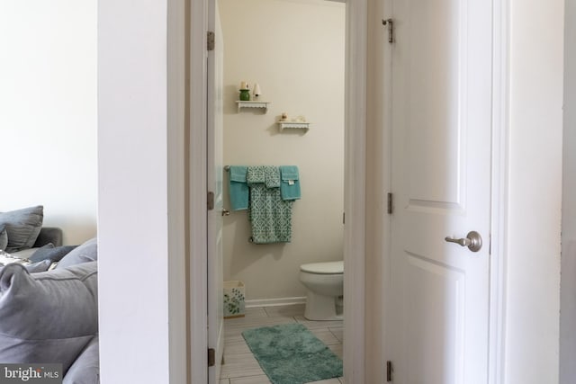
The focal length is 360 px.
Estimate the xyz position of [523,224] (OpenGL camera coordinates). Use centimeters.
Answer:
(67, -9, -103)

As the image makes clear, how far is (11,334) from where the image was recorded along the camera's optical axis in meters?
0.84

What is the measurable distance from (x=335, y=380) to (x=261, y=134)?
80.8 inches

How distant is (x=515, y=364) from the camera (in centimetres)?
105

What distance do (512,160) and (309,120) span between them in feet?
7.89

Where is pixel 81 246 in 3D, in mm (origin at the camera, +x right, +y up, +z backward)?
(-946, -251, -1666)

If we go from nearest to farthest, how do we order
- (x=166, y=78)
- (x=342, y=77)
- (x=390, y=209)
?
(x=166, y=78) → (x=390, y=209) → (x=342, y=77)

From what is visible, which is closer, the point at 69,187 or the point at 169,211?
the point at 169,211

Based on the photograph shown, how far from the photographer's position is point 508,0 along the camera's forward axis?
3.48 ft

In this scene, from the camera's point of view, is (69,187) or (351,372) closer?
(351,372)

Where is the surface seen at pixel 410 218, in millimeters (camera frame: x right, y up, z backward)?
(515, -109, -1525)

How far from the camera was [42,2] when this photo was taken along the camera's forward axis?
277 centimetres

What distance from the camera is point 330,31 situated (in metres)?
3.37

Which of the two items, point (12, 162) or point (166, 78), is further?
point (12, 162)

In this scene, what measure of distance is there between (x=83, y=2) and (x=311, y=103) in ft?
6.54

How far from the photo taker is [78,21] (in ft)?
9.18

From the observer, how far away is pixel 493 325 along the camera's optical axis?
111cm

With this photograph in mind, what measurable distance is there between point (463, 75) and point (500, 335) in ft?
2.74

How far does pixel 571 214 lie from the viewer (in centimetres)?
90

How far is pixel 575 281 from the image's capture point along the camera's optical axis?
0.89 m

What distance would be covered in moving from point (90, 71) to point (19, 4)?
697 millimetres

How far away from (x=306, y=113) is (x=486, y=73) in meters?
2.29

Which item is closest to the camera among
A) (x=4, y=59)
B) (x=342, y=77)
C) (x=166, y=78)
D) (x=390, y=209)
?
(x=166, y=78)
